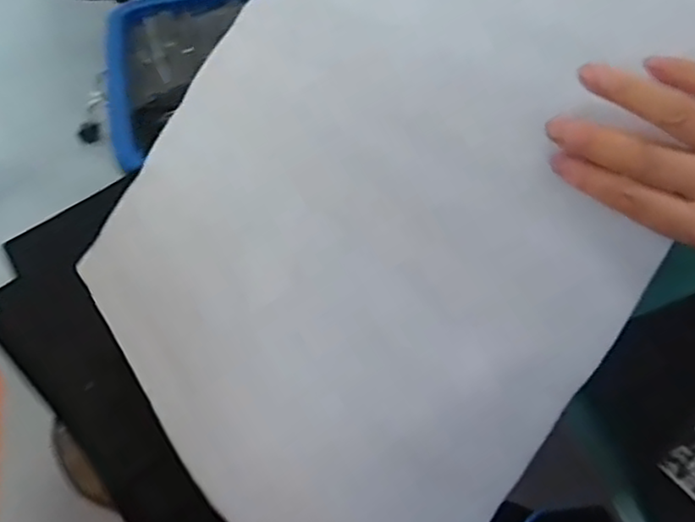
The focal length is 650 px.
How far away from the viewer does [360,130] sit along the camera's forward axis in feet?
1.416

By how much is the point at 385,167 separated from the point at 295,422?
0.160m

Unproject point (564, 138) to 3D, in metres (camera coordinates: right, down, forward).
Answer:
(0.111, -0.063, 0.320)

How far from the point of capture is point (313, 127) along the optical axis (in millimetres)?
465

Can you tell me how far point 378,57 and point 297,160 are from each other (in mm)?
94

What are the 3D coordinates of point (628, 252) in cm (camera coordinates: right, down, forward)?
(14.3, -0.5, 32.3)

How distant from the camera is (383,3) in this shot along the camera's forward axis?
0.453 meters

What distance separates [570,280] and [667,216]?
0.060 m

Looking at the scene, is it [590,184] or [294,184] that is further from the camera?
[294,184]

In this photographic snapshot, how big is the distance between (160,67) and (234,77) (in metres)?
0.557

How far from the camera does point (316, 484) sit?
396mm

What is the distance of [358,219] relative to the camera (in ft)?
1.353

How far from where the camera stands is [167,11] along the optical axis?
1097 mm

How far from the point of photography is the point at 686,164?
0.289 metres

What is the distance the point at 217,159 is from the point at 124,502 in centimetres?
45.3

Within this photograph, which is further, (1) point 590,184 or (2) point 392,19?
(2) point 392,19

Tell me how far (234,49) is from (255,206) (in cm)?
16.2

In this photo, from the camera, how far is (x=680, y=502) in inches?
18.12

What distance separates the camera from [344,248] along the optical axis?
1.360ft

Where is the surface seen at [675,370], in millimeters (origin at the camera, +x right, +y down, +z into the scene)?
(261, 85, 513)
